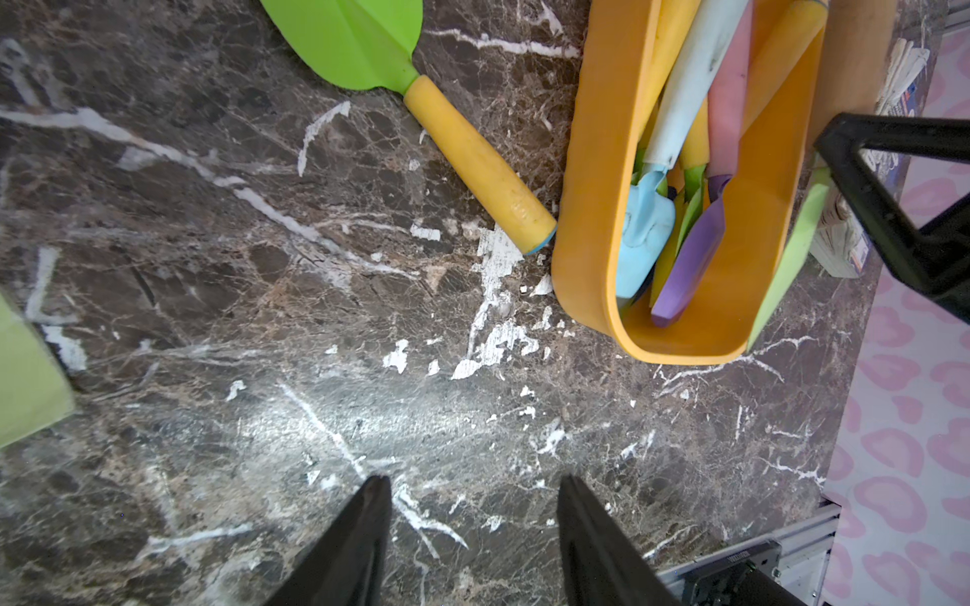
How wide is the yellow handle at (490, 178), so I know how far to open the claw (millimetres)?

22 millimetres.

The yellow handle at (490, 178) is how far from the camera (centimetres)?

17.7 centimetres.

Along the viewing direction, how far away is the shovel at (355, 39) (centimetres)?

16.3 centimetres.

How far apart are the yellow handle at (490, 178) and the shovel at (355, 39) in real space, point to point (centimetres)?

8.8 centimetres.

